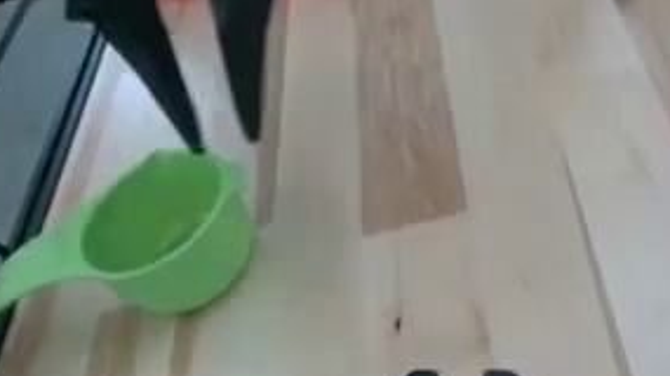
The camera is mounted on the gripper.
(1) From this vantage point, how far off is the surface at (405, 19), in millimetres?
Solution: The camera sees the surface at (405, 19) at a depth of 441 millimetres.
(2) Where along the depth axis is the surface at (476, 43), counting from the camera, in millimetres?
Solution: The depth of the surface at (476, 43) is 400 millimetres.
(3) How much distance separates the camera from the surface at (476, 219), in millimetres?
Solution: Relative to the camera, the surface at (476, 219) sits at a depth of 307 millimetres.
